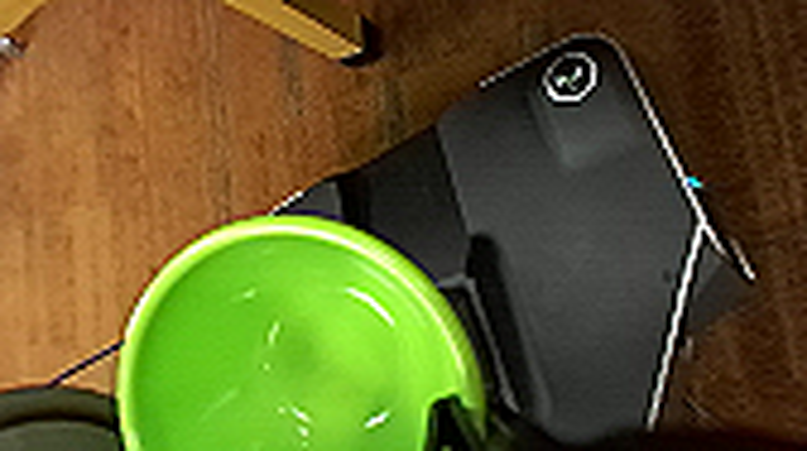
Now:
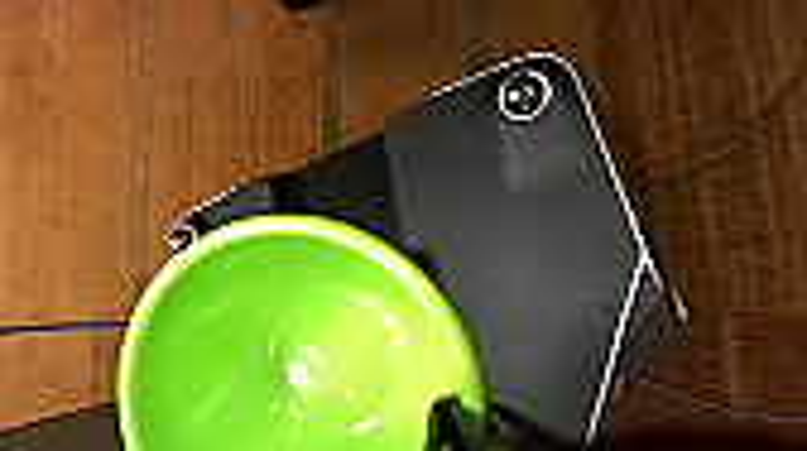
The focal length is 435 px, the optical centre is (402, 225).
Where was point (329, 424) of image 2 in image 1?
hidden
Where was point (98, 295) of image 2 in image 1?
hidden
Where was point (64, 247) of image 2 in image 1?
hidden
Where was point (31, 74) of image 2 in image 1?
[116, 136]
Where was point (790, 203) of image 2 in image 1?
out of view
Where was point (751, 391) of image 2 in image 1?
out of view
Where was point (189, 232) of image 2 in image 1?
hidden
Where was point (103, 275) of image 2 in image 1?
hidden
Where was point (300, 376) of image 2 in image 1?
hidden
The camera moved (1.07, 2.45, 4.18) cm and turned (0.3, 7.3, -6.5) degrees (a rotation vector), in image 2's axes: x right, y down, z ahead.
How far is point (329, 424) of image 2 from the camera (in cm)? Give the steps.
Same point in image 1: hidden, so can't triangulate
Depth ≈ 15.5 cm
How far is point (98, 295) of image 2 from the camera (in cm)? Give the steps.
Same point in image 1: hidden, so can't triangulate
Depth ≈ 115.0 cm
